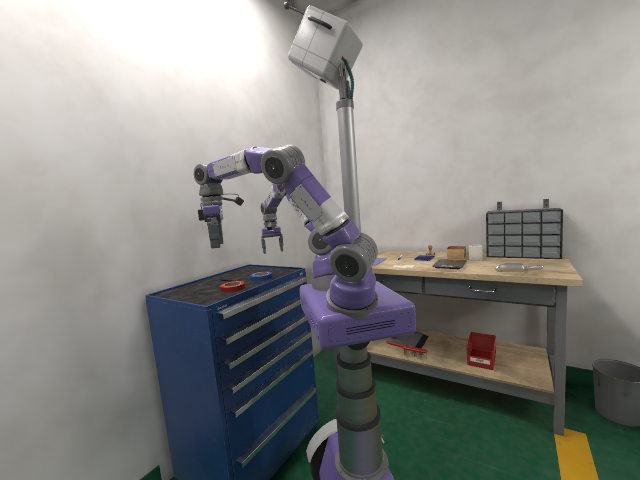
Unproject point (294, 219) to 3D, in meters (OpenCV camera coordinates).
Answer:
(-0.204, -0.164, 2.424)

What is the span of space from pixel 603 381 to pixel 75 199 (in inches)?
109.27

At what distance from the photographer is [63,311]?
46.71 inches

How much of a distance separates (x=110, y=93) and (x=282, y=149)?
1.053 metres

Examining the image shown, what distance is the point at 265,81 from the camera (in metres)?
2.143

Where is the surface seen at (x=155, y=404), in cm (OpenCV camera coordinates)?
(-80.8, 80.8, 149.0)

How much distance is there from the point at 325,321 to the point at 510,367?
1.624 meters

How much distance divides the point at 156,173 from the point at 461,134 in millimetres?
1980

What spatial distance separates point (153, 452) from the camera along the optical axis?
1481 millimetres

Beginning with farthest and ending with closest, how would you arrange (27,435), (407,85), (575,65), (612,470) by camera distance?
(407,85) → (575,65) → (612,470) → (27,435)

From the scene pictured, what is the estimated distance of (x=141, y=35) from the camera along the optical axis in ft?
4.703

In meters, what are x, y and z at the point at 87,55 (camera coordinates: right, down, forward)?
(-0.960, -0.762, 1.253)

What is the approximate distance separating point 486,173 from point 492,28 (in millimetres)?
925

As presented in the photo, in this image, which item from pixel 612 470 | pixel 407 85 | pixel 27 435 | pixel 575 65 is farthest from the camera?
pixel 407 85

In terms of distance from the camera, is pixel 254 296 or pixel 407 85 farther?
pixel 407 85

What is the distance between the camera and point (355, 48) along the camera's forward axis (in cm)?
96.8

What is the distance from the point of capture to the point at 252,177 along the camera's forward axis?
203.7 cm

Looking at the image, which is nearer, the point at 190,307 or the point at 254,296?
the point at 190,307

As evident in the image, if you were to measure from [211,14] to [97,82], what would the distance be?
861 millimetres

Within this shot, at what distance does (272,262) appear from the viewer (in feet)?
7.234

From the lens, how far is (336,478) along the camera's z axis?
3.680 ft

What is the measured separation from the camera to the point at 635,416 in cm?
163.0
